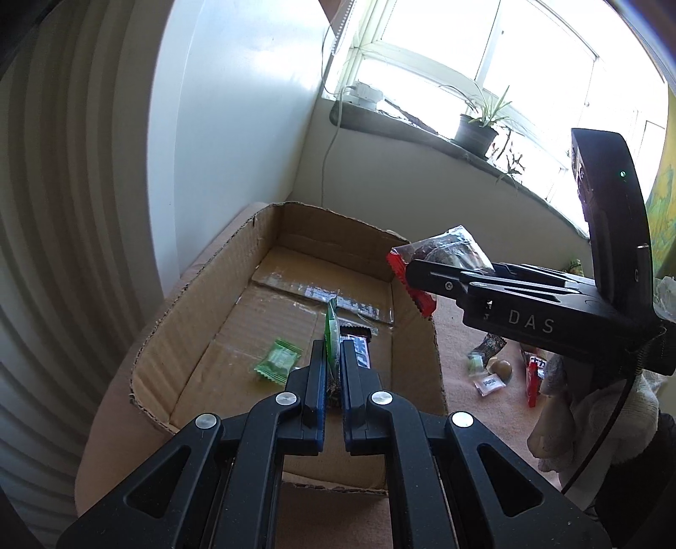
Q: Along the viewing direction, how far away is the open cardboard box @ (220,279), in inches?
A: About 7.5 inches.
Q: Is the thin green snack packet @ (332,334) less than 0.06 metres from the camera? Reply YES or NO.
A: NO.
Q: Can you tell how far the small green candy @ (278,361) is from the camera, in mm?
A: About 184 millimetres.
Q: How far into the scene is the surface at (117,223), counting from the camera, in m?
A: About 0.155 metres.
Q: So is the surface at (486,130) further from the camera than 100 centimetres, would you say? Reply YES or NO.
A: NO.
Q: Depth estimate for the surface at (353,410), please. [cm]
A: About 7.7 centimetres.
